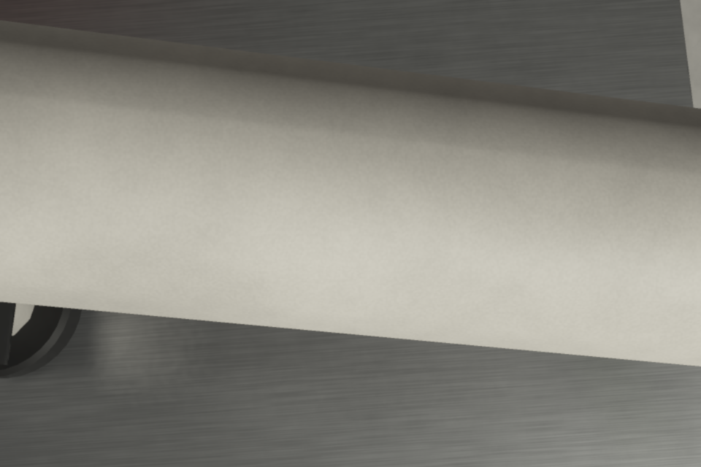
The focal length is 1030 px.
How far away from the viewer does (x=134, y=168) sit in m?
0.218

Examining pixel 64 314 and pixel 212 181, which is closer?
pixel 212 181

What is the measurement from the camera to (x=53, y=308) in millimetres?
709

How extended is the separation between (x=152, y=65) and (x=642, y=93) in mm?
598

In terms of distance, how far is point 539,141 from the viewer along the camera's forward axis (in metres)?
0.234

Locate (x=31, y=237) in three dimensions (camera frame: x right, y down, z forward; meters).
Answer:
(-0.068, 0.001, 0.220)

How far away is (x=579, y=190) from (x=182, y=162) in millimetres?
89

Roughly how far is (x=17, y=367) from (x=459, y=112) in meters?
0.546

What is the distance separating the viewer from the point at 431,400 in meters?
0.729

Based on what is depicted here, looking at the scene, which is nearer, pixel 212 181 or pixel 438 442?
pixel 212 181

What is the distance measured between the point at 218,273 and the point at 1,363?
443 mm

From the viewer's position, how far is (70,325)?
0.722 meters

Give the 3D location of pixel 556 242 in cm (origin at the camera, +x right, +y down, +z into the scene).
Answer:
(4.6, 0.2, 23.1)

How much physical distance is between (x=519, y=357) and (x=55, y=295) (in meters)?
0.537

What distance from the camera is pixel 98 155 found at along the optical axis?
0.217 m

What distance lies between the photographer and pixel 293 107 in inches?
8.98

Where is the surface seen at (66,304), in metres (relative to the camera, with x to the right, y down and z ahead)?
(-0.067, 0.017, 0.241)

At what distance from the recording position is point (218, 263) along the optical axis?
22.6 cm

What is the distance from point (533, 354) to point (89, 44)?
0.551 metres

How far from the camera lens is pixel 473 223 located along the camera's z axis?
0.747ft
